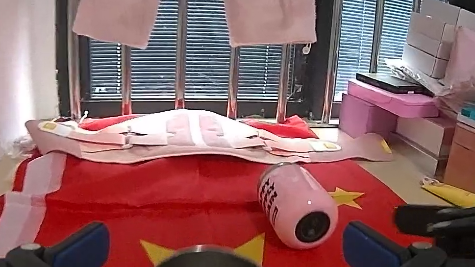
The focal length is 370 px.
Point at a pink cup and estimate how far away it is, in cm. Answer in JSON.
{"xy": [297, 212], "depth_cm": 41.3}
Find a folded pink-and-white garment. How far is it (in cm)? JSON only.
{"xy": [190, 136], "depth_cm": 74.8}
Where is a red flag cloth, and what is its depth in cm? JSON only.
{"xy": [181, 200], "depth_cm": 52.6}
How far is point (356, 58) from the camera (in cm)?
101.0
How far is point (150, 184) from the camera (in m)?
0.570
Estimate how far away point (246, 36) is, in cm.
77.8
